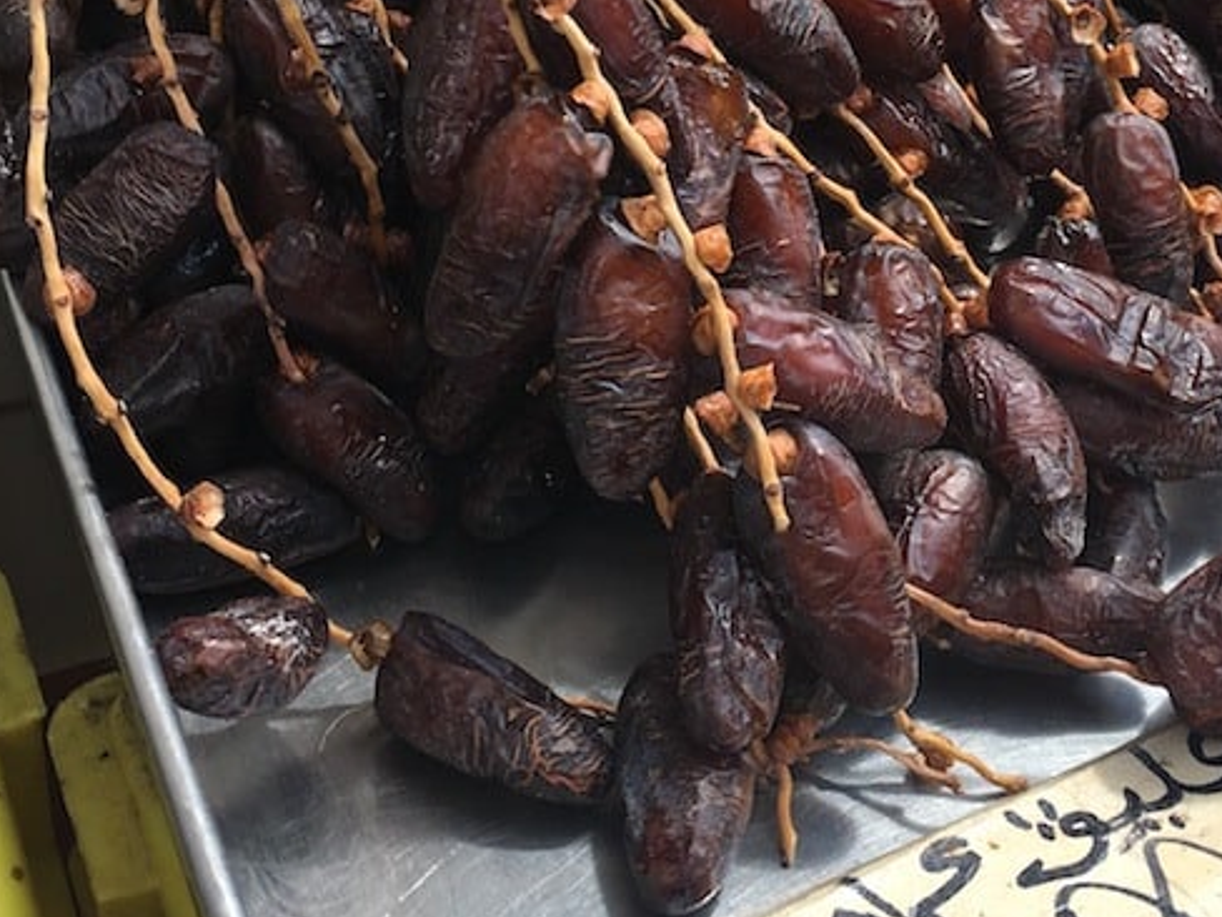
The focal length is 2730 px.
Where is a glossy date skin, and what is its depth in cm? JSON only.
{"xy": [622, 357], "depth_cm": 38.2}
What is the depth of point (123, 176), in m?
0.420
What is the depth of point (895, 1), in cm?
45.1
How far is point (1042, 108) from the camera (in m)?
0.467
